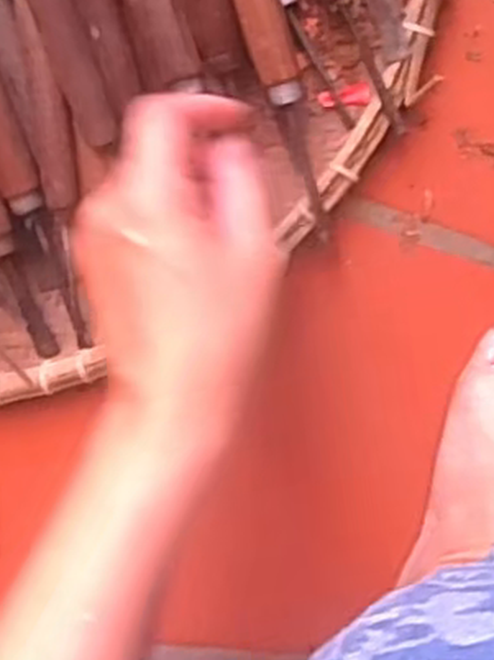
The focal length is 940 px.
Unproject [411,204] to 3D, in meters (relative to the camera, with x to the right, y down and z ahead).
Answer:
(0.082, -0.062, 0.464)

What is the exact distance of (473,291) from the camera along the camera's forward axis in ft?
1.57

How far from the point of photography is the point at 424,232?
1.539 feet

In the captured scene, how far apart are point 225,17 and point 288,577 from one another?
0.923ft

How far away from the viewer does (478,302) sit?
48.1cm

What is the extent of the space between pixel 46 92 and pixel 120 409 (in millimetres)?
167

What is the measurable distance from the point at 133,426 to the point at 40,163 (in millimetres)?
158

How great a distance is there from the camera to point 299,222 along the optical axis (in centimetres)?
45.2

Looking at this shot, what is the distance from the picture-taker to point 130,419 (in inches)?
13.91

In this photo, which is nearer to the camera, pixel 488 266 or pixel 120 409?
pixel 120 409

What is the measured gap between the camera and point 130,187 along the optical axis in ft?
1.15

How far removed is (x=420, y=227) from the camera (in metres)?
0.47

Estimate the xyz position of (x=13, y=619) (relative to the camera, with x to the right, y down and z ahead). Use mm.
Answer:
(-76, 94, 348)

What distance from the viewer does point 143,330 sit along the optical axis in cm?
34.9

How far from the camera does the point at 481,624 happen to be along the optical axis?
20.9cm

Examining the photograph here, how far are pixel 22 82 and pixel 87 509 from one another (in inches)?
8.14

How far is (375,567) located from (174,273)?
0.24 meters

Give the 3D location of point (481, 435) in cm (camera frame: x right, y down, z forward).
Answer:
(11.3, 5.0, 46.3)
